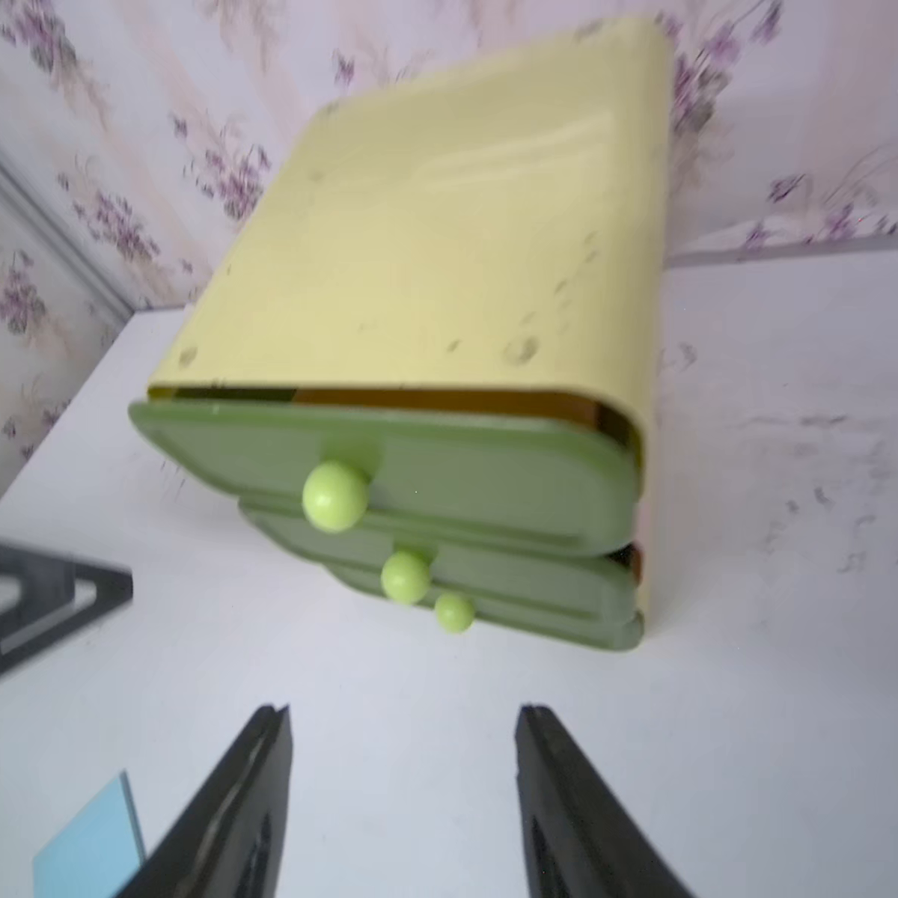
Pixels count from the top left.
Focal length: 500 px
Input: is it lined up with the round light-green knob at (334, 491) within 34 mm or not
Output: yes
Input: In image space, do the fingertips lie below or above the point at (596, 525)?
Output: below
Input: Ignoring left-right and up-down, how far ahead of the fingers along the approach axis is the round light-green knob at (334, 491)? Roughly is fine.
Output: 91 mm
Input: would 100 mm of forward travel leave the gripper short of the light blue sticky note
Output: yes
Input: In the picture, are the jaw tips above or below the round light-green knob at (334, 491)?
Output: below
